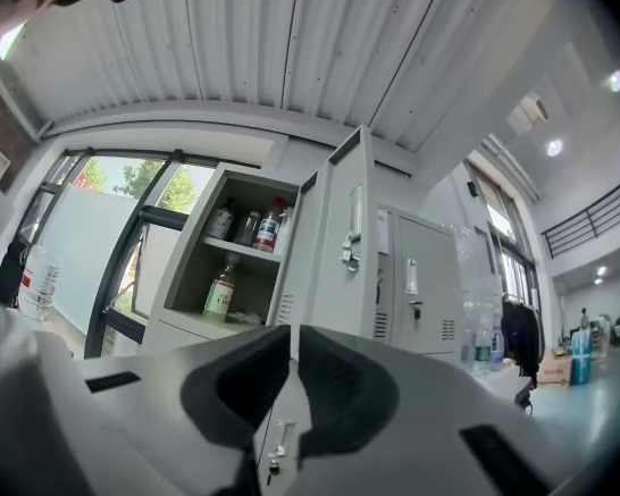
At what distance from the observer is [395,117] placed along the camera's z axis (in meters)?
1.088

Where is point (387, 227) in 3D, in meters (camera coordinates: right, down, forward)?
(0.243, -0.062, 0.514)

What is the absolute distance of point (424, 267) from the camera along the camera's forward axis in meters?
0.496

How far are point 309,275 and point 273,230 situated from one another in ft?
0.977

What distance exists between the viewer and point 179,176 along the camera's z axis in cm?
125.8

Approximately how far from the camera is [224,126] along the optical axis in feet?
3.604

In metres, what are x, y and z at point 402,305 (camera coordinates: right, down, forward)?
(0.254, 0.158, 0.435)

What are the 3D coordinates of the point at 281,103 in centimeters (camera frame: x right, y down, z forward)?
(-21.1, -116.1, 111.5)

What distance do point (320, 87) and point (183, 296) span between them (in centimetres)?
149.4

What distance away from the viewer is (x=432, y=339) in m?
0.417

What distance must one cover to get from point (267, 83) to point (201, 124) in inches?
24.95

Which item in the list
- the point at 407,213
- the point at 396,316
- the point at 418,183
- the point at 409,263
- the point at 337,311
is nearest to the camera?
the point at 337,311

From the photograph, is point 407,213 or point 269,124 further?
point 269,124

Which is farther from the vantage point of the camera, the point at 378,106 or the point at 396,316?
the point at 378,106

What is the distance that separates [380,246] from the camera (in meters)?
0.482

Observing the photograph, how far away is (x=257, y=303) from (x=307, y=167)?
99.8 centimetres

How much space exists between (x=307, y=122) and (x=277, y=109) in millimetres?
277

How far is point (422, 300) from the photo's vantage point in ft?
1.493

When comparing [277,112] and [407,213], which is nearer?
[407,213]

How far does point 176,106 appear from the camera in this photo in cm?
95.6

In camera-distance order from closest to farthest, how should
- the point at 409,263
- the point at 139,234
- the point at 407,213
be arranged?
the point at 409,263 < the point at 407,213 < the point at 139,234

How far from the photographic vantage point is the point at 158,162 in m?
1.230

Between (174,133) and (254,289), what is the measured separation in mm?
1573
